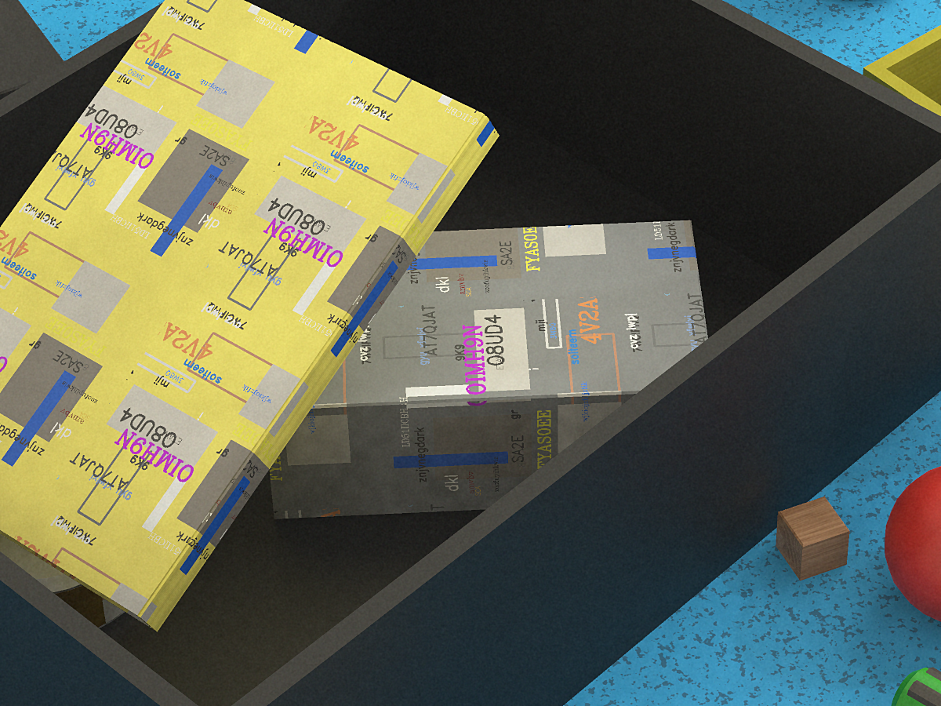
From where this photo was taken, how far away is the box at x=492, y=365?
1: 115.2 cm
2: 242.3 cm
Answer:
1
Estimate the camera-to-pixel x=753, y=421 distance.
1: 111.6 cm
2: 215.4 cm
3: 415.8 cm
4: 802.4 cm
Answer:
1
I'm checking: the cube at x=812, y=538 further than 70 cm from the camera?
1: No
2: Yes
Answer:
2
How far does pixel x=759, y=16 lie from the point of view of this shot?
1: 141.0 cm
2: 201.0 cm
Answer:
1
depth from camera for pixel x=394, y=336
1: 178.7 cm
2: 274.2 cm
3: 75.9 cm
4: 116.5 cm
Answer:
4
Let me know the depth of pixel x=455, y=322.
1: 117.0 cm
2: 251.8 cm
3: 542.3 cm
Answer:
1
